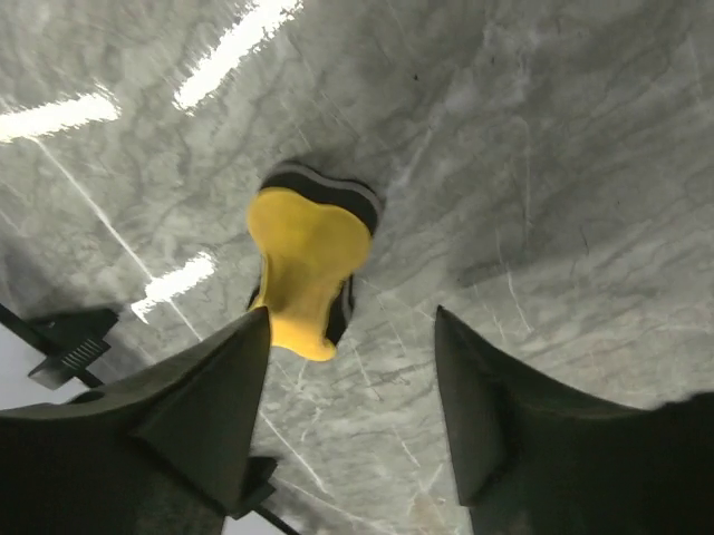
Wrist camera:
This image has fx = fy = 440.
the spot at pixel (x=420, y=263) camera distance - 151 millimetres.
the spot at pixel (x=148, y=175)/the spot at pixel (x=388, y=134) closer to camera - The spot at pixel (x=388, y=134).
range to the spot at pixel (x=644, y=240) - 129 millimetres.
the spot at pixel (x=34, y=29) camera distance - 119 millimetres.
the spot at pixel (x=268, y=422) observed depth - 254 millimetres.
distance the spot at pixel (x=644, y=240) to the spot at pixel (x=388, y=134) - 82 millimetres.
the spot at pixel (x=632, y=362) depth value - 165 millimetres.
